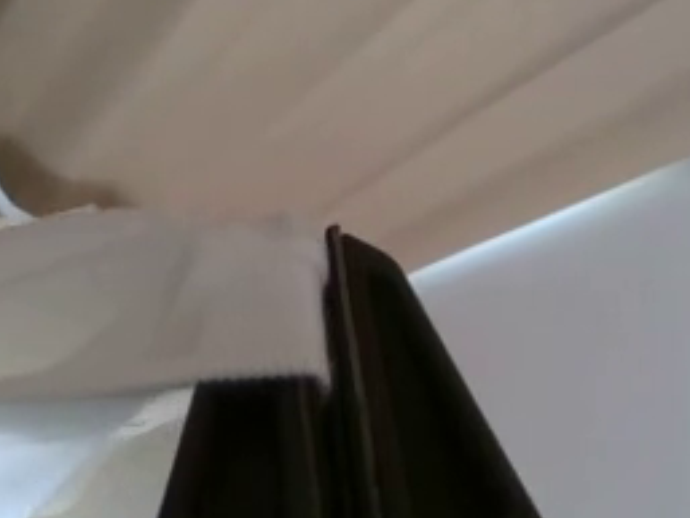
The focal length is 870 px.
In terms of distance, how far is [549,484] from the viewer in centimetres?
110.2

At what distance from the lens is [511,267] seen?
1298mm

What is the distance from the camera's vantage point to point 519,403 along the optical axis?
1187mm

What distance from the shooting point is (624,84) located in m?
0.987

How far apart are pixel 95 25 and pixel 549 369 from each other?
27.89 inches

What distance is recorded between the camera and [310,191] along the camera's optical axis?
1.269 meters

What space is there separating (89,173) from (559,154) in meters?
0.662

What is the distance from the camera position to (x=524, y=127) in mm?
1075

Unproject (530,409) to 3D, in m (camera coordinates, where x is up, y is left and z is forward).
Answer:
(-0.197, -0.236, 1.168)

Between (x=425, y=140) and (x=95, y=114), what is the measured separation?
430mm

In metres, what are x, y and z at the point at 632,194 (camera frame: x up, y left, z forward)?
(0.082, -0.360, 1.171)

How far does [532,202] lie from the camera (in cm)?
123.3

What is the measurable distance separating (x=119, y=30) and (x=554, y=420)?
2.326ft

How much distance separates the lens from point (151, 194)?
52.01 inches

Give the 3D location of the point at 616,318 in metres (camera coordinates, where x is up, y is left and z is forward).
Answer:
(-0.074, -0.328, 1.119)

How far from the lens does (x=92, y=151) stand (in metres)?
1.220
